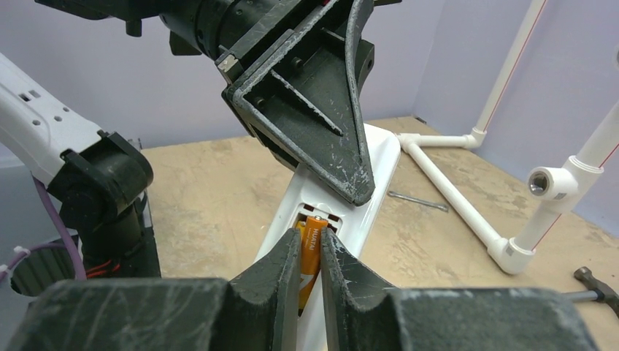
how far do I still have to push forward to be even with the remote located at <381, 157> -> Roughly 37 mm.
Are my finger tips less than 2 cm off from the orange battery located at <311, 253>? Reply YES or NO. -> YES.
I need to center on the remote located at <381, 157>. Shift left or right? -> Right.
